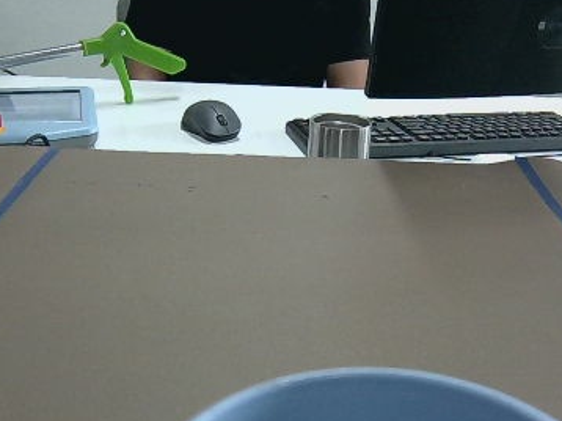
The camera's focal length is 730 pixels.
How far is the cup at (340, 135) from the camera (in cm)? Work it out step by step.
True size ≈ 5.6 cm
Endpoints: (307, 134), (369, 137)
Apparent size = √((369 − 307)² + (137 − 134)²) = 62 px
Distance from the camera = focal length × true size ÷ apparent size = 730 × 5.6 ÷ 62 = 65.9 cm
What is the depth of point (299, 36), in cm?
142.5
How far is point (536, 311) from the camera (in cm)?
40.8
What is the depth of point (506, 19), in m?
0.69
